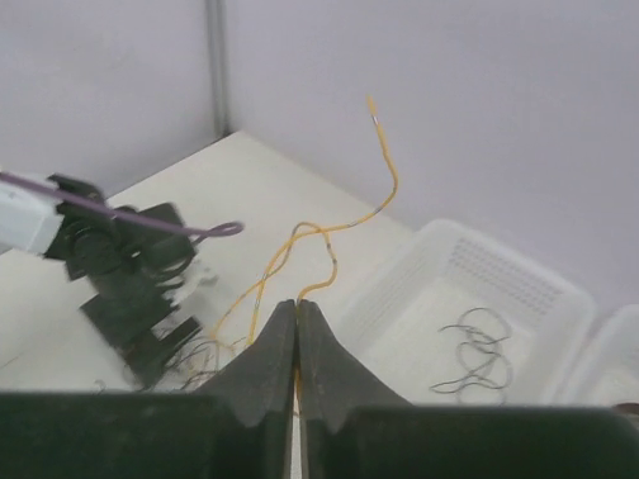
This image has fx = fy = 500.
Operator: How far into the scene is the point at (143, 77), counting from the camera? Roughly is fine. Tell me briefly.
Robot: Its depth is about 93 cm.
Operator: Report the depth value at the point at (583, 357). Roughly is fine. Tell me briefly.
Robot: Somewhere near 63 cm.
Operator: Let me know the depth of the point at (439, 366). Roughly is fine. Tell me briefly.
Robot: 72 cm from the camera.
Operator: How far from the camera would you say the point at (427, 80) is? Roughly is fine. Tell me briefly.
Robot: About 75 cm.
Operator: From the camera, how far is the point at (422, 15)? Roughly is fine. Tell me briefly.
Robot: Its depth is about 71 cm.
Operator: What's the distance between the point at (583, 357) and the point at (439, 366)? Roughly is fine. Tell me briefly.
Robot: Somewhere around 19 cm.
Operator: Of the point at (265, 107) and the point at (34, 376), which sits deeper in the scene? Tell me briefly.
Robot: The farther one is the point at (265, 107).
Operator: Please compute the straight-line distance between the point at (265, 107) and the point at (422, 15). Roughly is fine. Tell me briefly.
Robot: Somewhere around 41 cm.
